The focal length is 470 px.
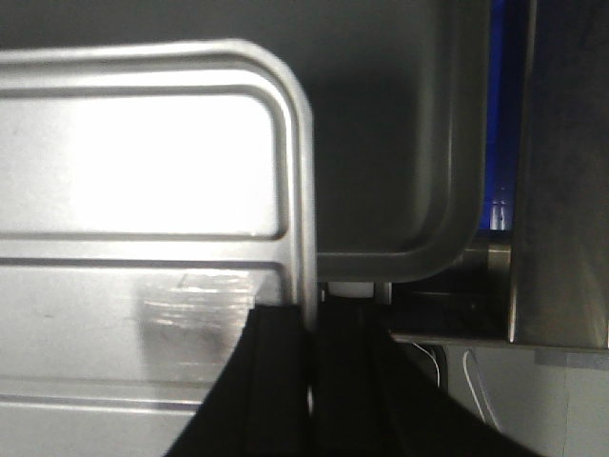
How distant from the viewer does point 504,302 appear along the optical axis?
0.239m

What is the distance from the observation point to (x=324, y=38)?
0.215 meters

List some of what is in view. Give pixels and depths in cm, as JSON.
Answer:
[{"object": "wider flared-rim tray", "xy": [400, 143], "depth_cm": 22.5}]

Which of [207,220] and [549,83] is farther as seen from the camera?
[549,83]

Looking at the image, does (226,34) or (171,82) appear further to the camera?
(226,34)

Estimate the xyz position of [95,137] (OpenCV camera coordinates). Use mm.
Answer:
(-51, -18, 116)

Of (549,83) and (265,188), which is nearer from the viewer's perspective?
(265,188)

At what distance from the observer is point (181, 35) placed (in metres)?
0.222

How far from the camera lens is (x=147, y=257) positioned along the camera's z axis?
0.401 feet

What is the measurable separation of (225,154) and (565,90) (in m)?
0.174

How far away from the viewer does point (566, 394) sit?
95.5 centimetres

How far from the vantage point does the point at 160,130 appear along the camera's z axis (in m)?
0.113

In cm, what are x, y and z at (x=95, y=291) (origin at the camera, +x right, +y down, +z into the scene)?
(-5.6, 2.1, 12.8)

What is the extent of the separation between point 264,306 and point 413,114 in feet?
0.468

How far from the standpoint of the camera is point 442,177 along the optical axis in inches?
8.90

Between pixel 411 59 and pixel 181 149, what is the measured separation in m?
0.141

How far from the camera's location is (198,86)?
0.115 metres

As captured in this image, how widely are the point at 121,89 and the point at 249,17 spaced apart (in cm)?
12.1
